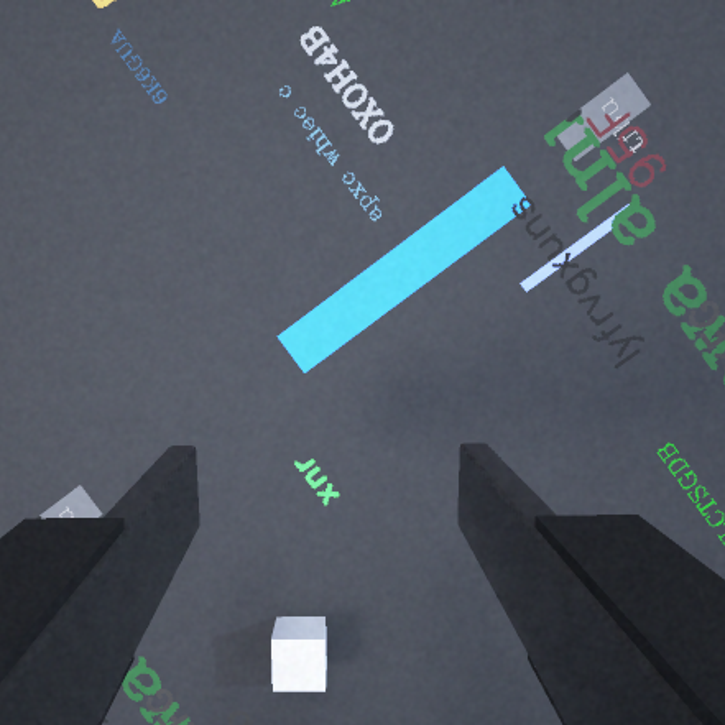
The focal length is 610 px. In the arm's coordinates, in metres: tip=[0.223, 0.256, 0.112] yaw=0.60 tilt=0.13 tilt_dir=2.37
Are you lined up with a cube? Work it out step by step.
Cube: at (300, 655)
Where the gripper would land: (331, 444)
Offset right in the image ≈ -0.012 m
Offset up in the image ≈ -0.076 m
Image right, in the arm's axes = (cos(yaw), sin(yaw)) = (cos(0.60), sin(0.60)) = (0.825, 0.565)
Image up, in the arm's axes = (-sin(yaw), cos(yaw)) = (-0.565, 0.825)
Move = offset right * image right + offset up * image up = -0.012 * (0.825, 0.565) + (-0.076) * (-0.565, 0.825) = (0.033, -0.069) m
Target = tip + move = (0.223, 0.256) + (0.033, -0.069) = (0.256, 0.187) m
Distance to move = sqrt(0.033^2 + (-0.069)^2) = 0.076 m
Lined up (within 0.02 m)? 0.076 >= 0.02, so no
